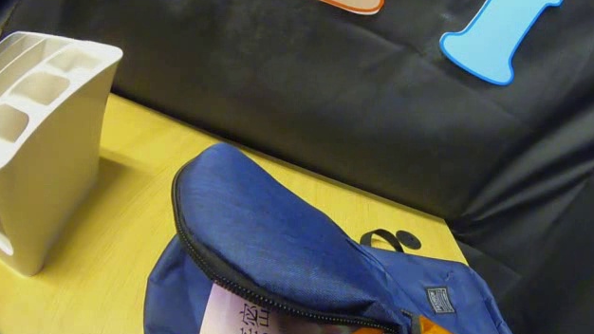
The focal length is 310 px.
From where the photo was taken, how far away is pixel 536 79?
16.94 inches

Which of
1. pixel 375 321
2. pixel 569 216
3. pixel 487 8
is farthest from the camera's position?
pixel 569 216

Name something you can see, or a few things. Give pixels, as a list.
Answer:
- schoolbag (294,258)

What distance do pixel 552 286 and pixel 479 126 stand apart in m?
0.553

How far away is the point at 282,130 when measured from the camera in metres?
0.560

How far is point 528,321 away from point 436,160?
2.016 feet

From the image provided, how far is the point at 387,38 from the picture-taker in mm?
446

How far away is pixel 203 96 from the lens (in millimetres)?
541

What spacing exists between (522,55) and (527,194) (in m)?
0.370

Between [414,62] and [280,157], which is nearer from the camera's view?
[414,62]

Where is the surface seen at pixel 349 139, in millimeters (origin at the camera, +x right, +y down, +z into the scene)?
(95, -58, 554)

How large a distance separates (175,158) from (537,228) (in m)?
0.829

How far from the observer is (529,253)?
0.603 m

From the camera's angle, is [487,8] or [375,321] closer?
[375,321]

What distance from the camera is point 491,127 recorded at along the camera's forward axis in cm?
49.6

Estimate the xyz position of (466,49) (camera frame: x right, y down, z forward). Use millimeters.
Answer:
(271, -240, 433)

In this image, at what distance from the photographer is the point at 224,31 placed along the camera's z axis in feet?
1.527

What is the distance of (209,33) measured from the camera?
46.9cm
